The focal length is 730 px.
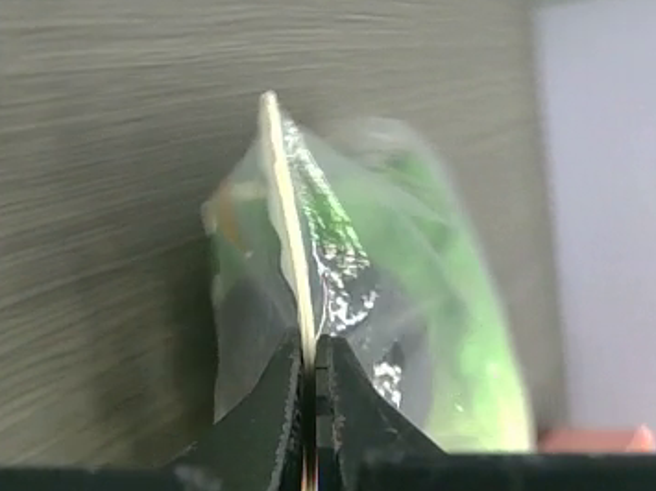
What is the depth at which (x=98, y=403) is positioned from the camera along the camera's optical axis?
0.244 m

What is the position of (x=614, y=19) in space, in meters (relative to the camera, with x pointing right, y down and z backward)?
(0.272, -0.215, -0.684)

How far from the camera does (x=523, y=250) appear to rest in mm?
627

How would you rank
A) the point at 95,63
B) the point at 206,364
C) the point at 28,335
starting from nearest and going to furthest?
the point at 28,335 < the point at 95,63 < the point at 206,364

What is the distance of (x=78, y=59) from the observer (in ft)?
0.787

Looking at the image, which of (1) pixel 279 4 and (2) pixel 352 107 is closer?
(1) pixel 279 4

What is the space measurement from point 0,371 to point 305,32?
216mm

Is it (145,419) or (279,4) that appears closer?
(145,419)

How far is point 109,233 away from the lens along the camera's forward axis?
0.249m

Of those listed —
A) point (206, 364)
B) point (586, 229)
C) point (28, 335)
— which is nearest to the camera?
point (28, 335)

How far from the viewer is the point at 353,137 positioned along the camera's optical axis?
0.386m

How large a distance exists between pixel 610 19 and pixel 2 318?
2.106 ft

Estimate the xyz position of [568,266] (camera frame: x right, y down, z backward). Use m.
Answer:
(0.251, 0.022, -0.757)

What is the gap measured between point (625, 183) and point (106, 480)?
2.441 feet

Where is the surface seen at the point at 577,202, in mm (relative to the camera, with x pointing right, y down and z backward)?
(255, -44, -739)

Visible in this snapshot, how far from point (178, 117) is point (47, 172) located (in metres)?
0.064

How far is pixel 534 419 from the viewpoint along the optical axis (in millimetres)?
642

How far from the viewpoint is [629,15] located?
2.222 feet

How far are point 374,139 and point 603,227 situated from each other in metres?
0.416

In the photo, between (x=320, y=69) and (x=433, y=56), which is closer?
(x=320, y=69)

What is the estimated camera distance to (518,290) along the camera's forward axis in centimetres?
61.0

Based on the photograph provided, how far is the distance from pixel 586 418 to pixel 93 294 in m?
0.671

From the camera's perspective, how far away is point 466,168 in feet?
1.710
